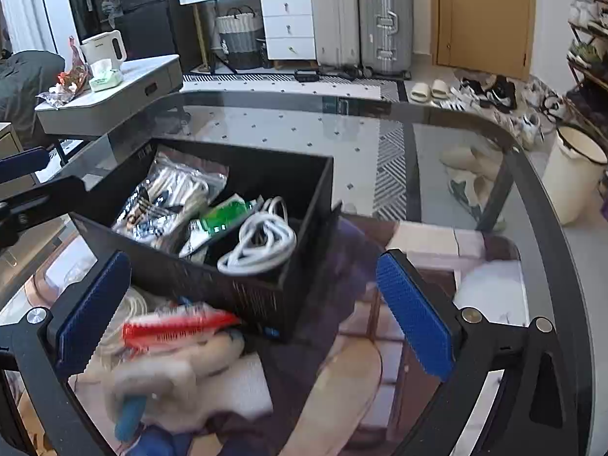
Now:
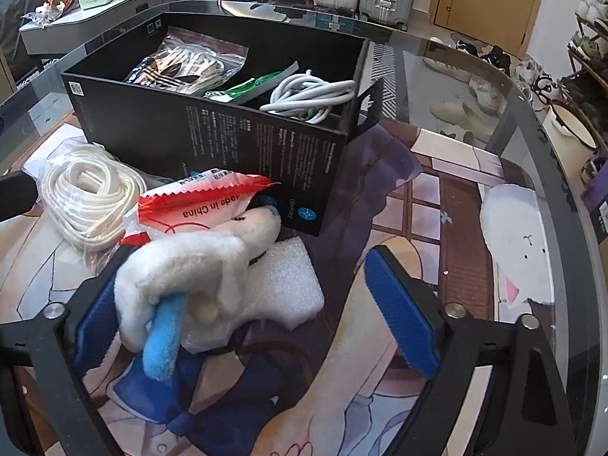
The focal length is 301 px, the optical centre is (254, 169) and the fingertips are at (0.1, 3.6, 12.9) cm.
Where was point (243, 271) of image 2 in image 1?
[190, 385]
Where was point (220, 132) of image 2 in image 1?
[192, 277]
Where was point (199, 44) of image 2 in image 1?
[186, 164]
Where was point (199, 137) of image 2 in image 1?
[178, 278]
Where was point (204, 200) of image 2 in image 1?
[174, 330]
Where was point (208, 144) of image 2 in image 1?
[186, 282]
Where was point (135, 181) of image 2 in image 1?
[137, 301]
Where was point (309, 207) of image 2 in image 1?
[272, 327]
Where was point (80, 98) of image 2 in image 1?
[85, 233]
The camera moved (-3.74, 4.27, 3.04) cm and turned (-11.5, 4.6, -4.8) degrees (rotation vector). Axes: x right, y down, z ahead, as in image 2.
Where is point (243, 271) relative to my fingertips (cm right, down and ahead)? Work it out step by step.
Match in image 1: (190, 385)
Lens distortion: too large to triangulate
Depth ≈ 10.8 cm
Right of the camera = (x - centre x) · depth / focal length = (243 - 254) · 10.8 / 301 = -0.4 cm
Down from the camera = (y - centre y) · depth / focal length = (271 - 169) · 10.8 / 301 = 3.7 cm
Offset = (right, down, depth) - fingertips = (-0.4, 3.7, 10.8) - (0.1, 3.6, 12.9) = (-0.5, 0.1, -2.1) cm
Between the fingers? yes
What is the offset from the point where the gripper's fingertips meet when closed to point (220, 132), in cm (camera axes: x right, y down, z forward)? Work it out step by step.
Match in image 1: (192, 277)
Lens distortion: too large to triangulate
Depth ≈ 13.8 cm
Right of the camera = (x - centre x) · depth / focal length = (220 - 254) · 13.8 / 301 = -1.6 cm
Down from the camera = (y - centre y) · depth / focal length = (132 - 169) · 13.8 / 301 = -1.7 cm
Offset = (right, down, depth) - fingertips = (-1.6, -1.7, 13.8) - (0.1, 3.6, 12.9) = (-1.7, -5.3, 0.9) cm
Between the fingers? no
